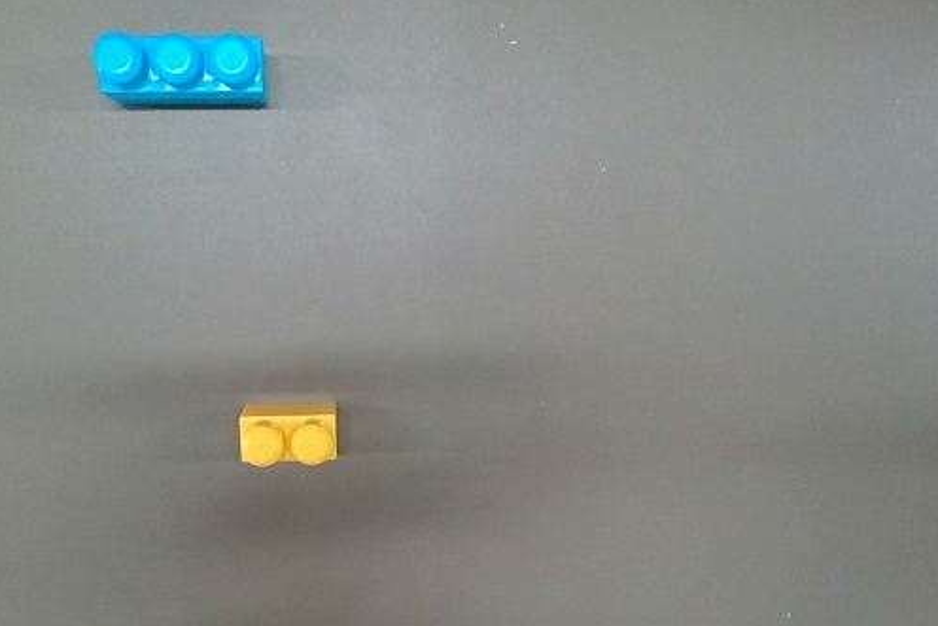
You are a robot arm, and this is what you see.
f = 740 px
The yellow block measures four centimetres across.
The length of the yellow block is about six centimetres.
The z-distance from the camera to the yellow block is forty-seven centimetres.
